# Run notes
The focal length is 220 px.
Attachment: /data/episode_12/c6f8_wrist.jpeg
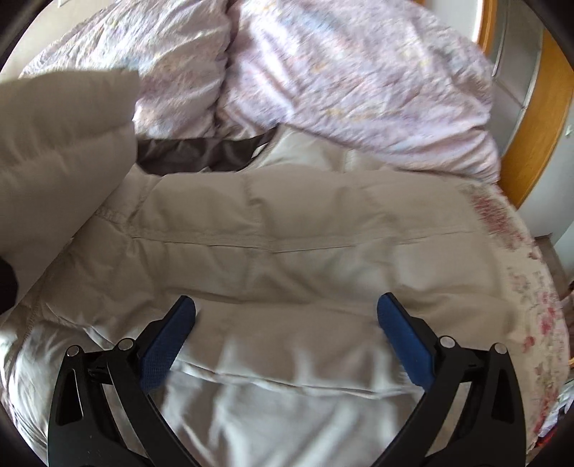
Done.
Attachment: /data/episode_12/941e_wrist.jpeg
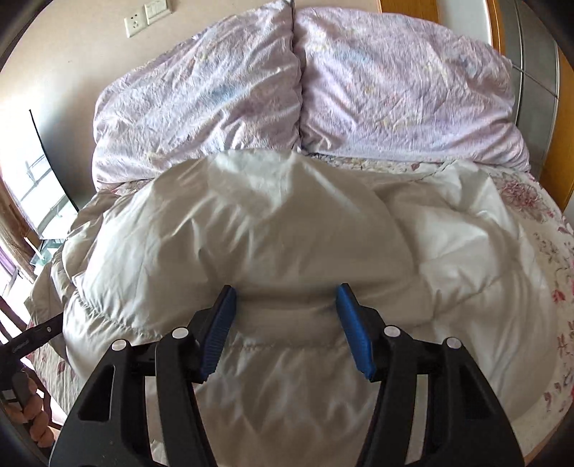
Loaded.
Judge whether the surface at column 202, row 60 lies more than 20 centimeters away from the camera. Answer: yes
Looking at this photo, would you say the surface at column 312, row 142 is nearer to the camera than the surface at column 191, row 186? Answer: no
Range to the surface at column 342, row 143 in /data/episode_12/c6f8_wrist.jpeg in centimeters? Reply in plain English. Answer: Roughly 26.3 centimeters from the viewpoint.
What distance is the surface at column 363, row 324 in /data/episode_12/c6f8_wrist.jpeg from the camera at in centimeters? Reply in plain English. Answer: That's 10.5 centimeters.
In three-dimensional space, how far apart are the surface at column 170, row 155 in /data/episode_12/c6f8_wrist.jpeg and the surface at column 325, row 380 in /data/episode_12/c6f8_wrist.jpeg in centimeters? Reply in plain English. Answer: Around 24.6 centimeters, point to point.
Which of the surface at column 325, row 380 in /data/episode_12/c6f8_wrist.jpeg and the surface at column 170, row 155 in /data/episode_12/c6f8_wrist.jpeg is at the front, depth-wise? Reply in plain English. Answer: I'd say the surface at column 325, row 380 in /data/episode_12/c6f8_wrist.jpeg.
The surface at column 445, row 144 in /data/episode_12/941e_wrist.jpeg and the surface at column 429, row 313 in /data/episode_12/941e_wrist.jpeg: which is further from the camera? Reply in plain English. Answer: The surface at column 445, row 144 in /data/episode_12/941e_wrist.jpeg sits farther back.
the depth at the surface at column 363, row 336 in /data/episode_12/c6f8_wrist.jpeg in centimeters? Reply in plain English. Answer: About 9.9 centimeters.
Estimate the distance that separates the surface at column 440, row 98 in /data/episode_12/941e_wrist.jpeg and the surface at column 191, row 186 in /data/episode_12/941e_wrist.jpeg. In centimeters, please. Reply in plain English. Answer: My estimate is 41.9 centimeters.
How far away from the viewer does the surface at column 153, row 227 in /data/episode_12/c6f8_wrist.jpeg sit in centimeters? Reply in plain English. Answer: That's 12.6 centimeters.
